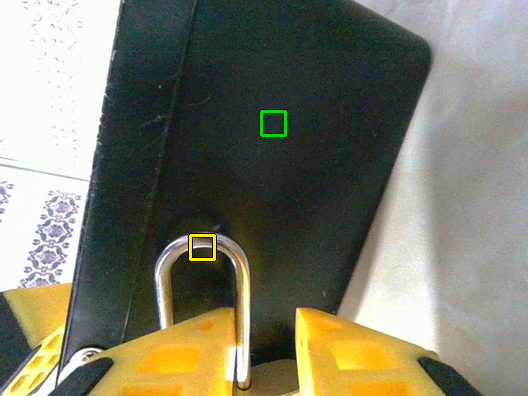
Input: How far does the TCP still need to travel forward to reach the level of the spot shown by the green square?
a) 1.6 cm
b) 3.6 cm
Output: a
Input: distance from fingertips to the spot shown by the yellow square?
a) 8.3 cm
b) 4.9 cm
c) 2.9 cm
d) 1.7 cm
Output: c
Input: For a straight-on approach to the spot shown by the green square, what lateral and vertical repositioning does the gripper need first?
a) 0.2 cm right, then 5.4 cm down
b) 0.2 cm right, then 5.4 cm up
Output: b
